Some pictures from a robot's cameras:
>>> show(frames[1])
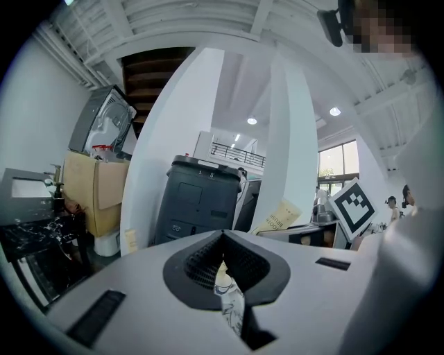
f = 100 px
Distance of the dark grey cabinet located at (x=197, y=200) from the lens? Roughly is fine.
67 centimetres, roughly.
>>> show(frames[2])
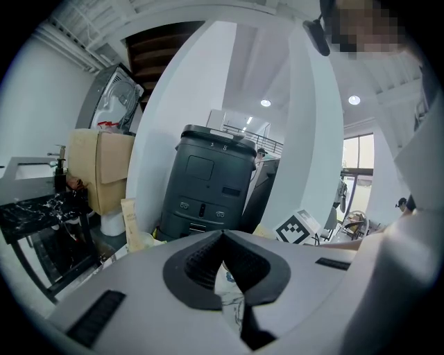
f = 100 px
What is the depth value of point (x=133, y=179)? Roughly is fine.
I'd say 53 centimetres.
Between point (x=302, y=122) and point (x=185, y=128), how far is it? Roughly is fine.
Just about 62 centimetres.
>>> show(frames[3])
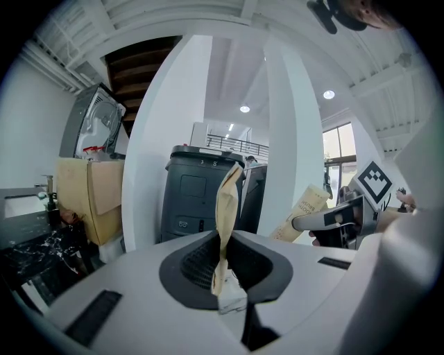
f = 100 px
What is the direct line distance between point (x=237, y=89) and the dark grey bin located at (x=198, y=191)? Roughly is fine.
Looks like 547 centimetres.
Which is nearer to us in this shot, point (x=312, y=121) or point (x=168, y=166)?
Looks like point (x=312, y=121).
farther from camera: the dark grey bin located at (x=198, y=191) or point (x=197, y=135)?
Farther: point (x=197, y=135)
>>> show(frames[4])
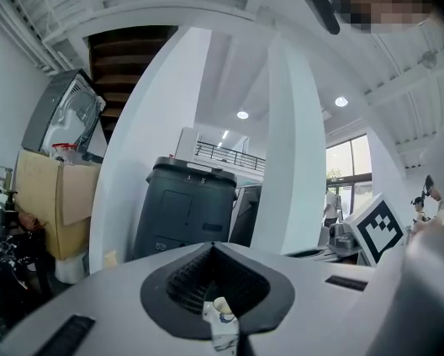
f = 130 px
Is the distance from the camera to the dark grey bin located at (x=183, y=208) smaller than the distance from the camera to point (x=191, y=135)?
yep
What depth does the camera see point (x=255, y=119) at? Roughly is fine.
584 centimetres.
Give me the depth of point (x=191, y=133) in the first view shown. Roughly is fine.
Close to 149 centimetres.
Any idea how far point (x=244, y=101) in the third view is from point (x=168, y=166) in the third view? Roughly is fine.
About 576 centimetres, straight-line.
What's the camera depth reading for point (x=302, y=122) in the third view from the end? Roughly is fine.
That's 38 centimetres.
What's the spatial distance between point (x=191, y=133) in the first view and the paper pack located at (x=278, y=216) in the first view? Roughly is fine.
That's roughly 161 centimetres.
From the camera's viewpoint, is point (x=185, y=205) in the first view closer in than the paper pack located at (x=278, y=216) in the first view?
nope
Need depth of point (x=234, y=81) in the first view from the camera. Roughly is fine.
334 centimetres.
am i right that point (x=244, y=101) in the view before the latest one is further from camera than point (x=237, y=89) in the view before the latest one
yep
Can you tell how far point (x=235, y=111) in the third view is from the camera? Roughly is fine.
Depth: 512 centimetres.
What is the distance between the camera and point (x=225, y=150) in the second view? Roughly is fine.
Approximately 61 centimetres.
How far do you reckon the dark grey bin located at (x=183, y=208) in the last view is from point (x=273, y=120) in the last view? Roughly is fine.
~72 centimetres
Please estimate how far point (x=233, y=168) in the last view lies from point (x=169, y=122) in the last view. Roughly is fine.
approx 534 centimetres
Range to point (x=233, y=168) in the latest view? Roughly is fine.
Roughly 645 centimetres from the viewpoint.
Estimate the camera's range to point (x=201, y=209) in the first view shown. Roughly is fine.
I'd say 67 centimetres.
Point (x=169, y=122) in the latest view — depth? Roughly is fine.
Its depth is about 123 centimetres.
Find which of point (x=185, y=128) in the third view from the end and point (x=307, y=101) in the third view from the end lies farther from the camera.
Point (x=185, y=128) in the third view from the end is farther.
